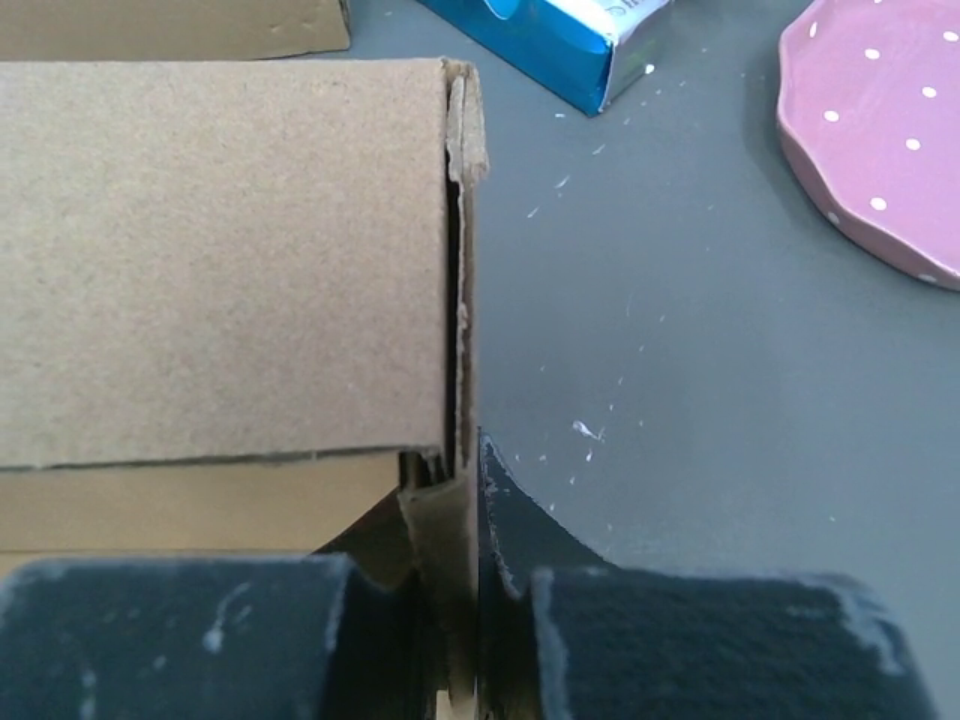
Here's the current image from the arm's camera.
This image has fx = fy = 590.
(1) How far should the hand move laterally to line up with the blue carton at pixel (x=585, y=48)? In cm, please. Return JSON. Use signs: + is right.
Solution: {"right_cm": 5.3}
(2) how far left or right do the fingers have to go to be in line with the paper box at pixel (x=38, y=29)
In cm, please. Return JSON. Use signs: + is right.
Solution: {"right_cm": -21.4}
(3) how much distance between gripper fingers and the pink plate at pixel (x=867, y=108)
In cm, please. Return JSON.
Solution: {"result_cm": 27.2}
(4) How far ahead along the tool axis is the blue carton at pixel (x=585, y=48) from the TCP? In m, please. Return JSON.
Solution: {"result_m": 0.206}
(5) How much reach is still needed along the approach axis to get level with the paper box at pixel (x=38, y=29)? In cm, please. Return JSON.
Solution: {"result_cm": 23.4}
